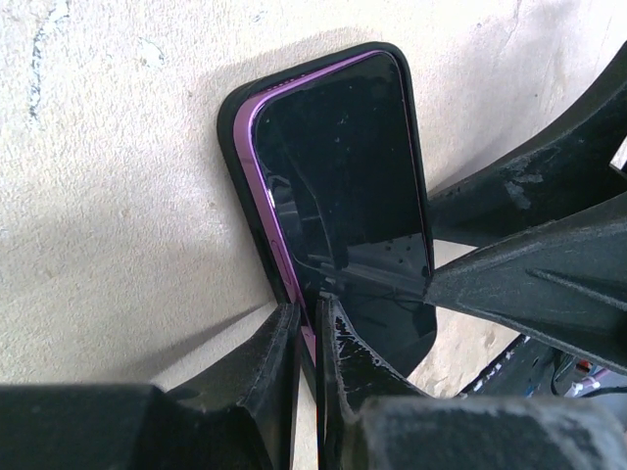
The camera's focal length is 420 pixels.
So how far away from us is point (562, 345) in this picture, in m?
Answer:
Estimated at 0.147 metres.
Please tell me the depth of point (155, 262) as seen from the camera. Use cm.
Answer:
Around 12.8 centimetres.
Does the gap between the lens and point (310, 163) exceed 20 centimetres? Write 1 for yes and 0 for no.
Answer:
0
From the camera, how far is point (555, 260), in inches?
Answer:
About 5.4 inches.
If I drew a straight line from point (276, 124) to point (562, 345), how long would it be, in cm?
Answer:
Estimated: 12.6 centimetres.
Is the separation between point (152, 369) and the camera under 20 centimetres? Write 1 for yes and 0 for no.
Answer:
1
